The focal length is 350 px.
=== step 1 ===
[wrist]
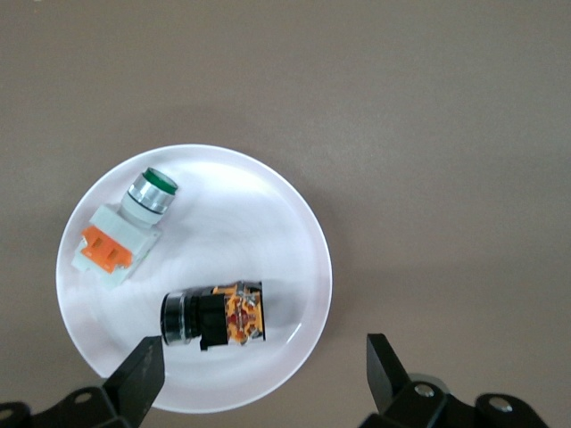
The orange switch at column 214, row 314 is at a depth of 223 millimetres.
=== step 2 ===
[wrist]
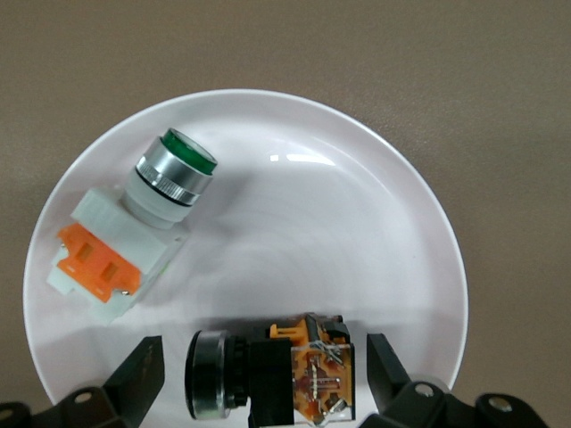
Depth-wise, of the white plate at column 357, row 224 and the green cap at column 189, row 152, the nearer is the green cap.
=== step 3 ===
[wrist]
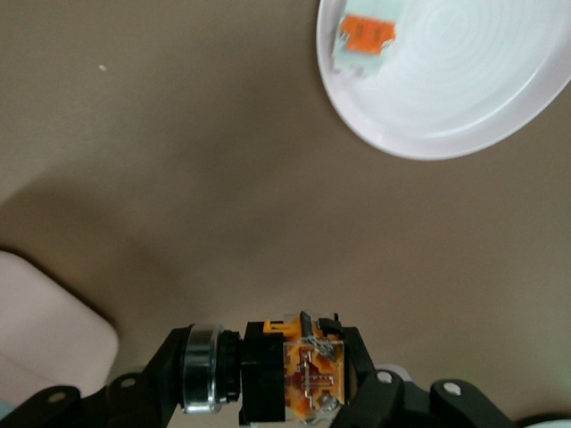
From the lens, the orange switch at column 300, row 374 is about 133 millimetres away.
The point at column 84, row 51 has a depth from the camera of 260 millimetres.
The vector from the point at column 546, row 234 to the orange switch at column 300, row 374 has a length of 323 millimetres.
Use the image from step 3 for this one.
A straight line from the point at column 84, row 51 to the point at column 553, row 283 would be 495 millimetres long.
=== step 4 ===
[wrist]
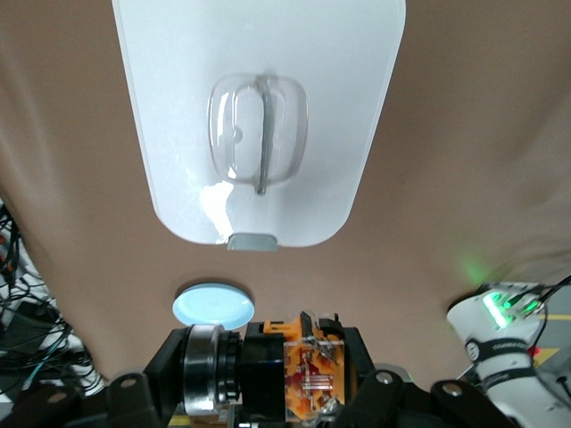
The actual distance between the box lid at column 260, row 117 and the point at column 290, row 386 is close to 261 millimetres.
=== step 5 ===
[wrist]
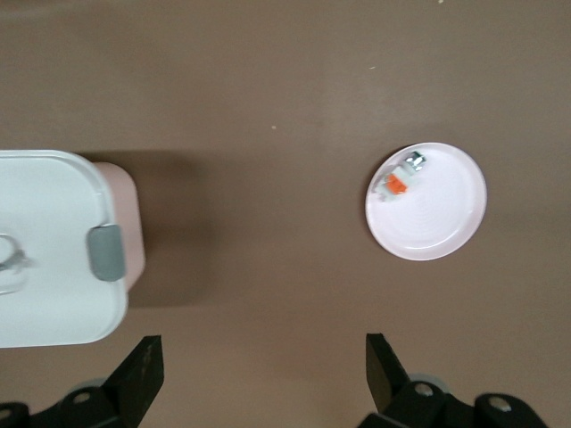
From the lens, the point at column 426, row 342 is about 598 millimetres away.
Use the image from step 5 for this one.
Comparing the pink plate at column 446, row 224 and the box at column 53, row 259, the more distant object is the pink plate.
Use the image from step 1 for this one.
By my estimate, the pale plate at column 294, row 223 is 241 millimetres from the camera.
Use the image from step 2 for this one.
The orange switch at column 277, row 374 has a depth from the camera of 135 millimetres.
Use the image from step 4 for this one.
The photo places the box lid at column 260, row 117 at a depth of 336 millimetres.
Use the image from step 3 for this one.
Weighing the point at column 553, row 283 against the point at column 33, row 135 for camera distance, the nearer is the point at column 33, row 135.
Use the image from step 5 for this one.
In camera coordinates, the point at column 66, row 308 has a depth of 413 millimetres.
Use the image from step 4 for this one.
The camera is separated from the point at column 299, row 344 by 135 millimetres.
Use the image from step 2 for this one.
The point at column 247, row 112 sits 139 millimetres from the camera.
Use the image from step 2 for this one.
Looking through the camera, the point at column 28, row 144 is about 154 millimetres away.
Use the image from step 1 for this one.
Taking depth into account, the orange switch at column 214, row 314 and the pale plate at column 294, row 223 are 81 millimetres apart.
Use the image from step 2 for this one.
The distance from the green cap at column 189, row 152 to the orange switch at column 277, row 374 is 93 millimetres.
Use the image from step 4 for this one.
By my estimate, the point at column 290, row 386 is 133 millimetres from the camera.
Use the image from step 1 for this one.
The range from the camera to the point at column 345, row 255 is 251 millimetres.
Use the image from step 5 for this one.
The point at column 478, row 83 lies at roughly 506 millimetres from the camera.
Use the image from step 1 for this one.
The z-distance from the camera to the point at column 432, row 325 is 257 millimetres.
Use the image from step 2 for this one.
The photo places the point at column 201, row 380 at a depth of 133 millimetres.
